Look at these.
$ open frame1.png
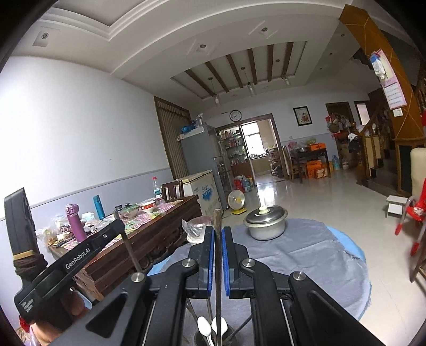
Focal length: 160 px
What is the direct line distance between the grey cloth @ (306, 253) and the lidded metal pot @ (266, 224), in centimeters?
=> Approximately 22 cm
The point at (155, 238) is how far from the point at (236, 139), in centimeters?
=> Approximately 454 cm
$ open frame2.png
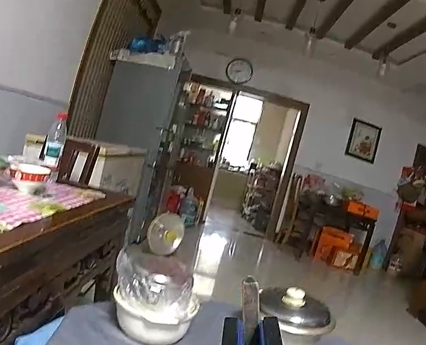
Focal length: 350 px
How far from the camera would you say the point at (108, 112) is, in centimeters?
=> Approximately 314 cm
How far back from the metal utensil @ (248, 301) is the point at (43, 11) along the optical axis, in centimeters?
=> Approximately 168 cm
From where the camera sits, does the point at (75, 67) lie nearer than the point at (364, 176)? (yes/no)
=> Yes
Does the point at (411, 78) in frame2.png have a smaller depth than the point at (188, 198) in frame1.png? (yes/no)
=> No
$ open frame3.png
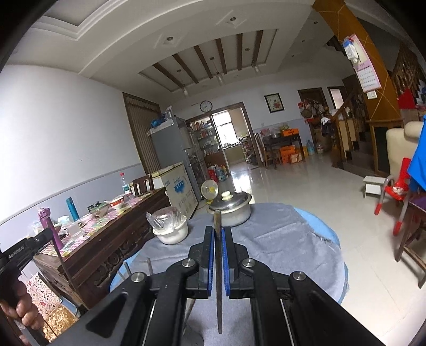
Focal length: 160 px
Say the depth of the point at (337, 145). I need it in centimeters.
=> Approximately 243 cm
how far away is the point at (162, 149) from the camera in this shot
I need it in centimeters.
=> Approximately 315 cm
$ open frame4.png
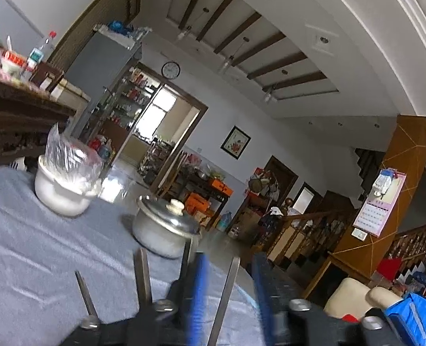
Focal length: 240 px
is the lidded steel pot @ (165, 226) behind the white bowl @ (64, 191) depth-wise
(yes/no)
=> Yes
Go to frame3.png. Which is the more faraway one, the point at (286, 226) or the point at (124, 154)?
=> The point at (124, 154)
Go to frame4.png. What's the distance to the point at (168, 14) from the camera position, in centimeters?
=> Approximately 346 cm
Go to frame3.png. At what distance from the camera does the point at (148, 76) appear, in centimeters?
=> Approximately 248 cm
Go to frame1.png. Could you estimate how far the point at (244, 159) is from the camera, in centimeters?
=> Approximately 492 cm
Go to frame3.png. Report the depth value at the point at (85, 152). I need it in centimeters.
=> Approximately 146 cm
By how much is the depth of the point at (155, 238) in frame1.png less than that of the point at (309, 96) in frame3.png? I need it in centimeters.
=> 318 cm
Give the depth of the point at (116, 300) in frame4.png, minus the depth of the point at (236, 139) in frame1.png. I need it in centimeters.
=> -452 cm
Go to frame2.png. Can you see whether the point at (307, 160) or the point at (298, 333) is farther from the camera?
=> The point at (307, 160)
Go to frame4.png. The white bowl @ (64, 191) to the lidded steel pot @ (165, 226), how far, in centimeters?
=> Approximately 27 cm
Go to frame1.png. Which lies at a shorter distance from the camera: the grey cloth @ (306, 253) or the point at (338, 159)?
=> The grey cloth @ (306, 253)
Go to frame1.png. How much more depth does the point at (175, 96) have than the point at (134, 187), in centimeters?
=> Approximately 122 cm
